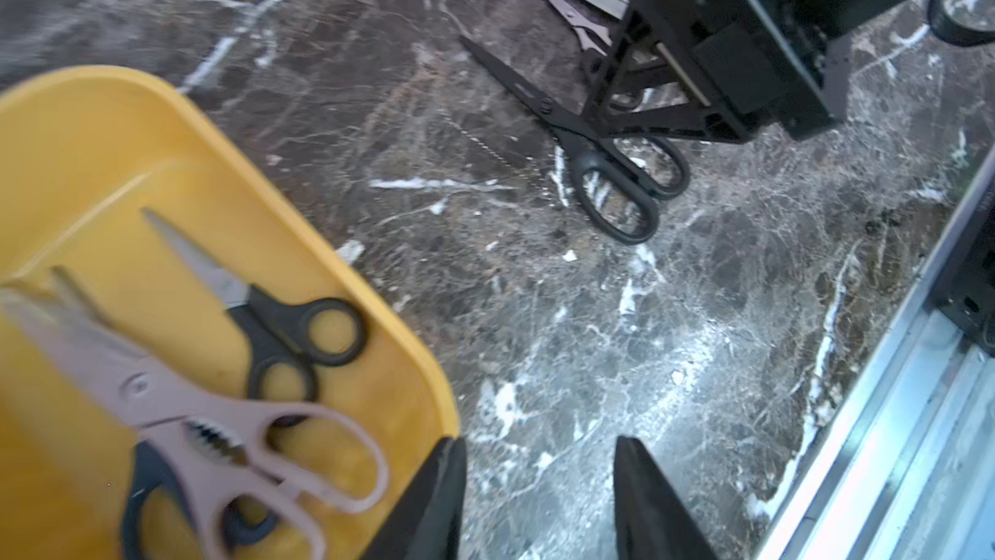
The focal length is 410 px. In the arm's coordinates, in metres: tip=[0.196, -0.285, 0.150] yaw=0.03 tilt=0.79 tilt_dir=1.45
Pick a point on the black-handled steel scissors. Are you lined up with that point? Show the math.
Black-handled steel scissors: at (595, 155)
Going straight down, the gripper lands at: (503, 404)
Error right in the picture: about 0.055 m
Error up in the picture: about 0.136 m
Picture right, in the arm's axes = (cos(yaw), sin(yaw)) = (cos(0.03), sin(0.03)) = (1.000, 0.030)
Picture up, in the arm's axes = (-sin(yaw), cos(yaw)) = (-0.030, 1.000)
Move = error right * picture right + error up * picture up = 0.055 * (1.000, 0.030) + 0.136 * (-0.030, 1.000) = (0.051, 0.138) m
Target = tip + move = (0.196, -0.285) + (0.051, 0.138) = (0.247, -0.147) m
Distance to move = sqrt(0.051^2 + 0.138^2) = 0.147 m
Lined up (within 0.02 m)? 0.147 >= 0.02, so no
